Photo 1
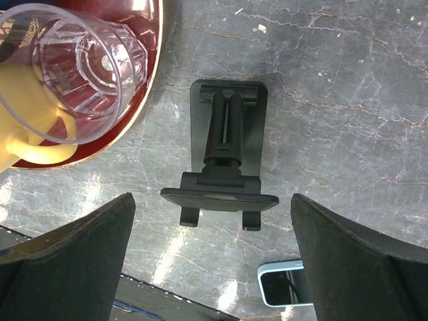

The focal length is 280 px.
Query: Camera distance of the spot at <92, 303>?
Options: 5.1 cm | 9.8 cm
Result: 9.8 cm
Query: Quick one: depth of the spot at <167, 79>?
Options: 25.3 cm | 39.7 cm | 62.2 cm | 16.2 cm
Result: 25.3 cm
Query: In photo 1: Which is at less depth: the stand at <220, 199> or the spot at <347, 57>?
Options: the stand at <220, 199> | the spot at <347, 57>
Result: the stand at <220, 199>
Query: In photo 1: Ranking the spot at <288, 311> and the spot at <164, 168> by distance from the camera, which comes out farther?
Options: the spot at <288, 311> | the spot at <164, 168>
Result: the spot at <288, 311>
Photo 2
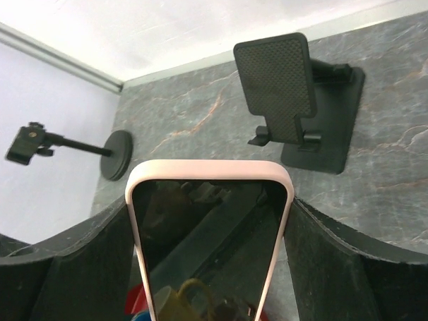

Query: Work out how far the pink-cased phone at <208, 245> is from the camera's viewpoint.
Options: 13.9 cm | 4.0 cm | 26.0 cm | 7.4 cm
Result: 13.9 cm
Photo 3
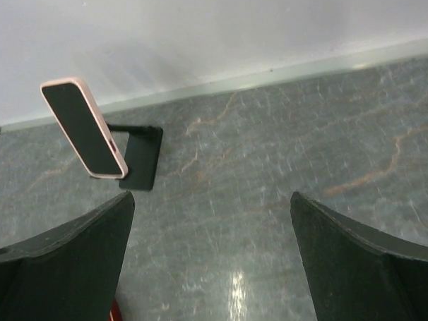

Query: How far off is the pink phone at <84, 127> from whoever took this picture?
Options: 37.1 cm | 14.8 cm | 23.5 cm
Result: 37.1 cm
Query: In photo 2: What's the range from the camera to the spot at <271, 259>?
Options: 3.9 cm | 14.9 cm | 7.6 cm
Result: 14.9 cm
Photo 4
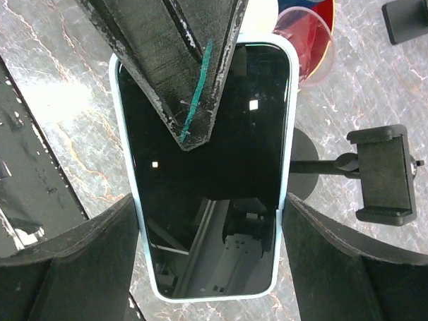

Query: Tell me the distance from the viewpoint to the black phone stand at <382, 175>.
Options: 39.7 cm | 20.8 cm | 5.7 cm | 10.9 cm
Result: 20.8 cm
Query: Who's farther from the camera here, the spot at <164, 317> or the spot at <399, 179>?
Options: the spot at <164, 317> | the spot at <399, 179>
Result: the spot at <164, 317>
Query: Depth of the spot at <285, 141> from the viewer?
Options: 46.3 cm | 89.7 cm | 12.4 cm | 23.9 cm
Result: 12.4 cm
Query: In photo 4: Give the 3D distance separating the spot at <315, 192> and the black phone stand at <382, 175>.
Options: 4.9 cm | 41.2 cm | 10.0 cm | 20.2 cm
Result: 20.2 cm
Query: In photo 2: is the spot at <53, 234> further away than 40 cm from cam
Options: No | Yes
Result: Yes
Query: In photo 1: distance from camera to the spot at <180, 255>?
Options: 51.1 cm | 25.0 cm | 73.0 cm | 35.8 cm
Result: 35.8 cm
